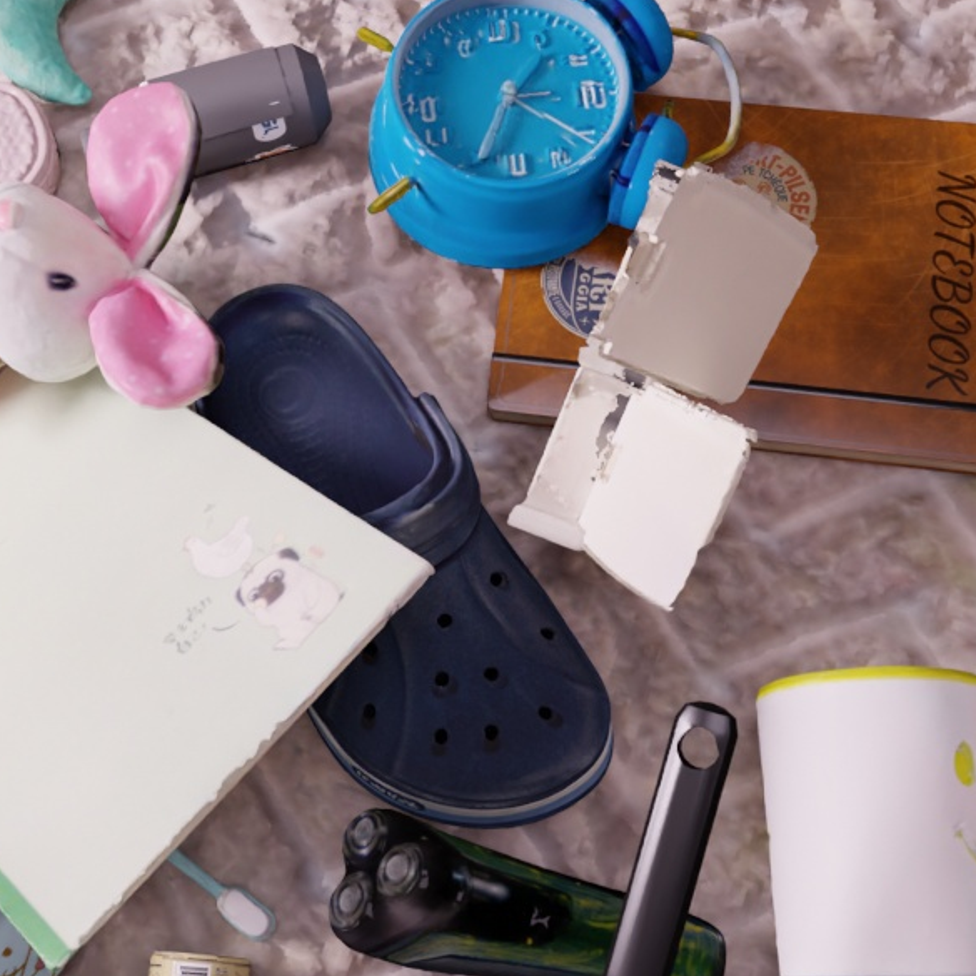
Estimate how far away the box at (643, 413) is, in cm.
53.5
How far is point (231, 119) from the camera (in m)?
0.66
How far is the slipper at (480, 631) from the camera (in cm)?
60.0
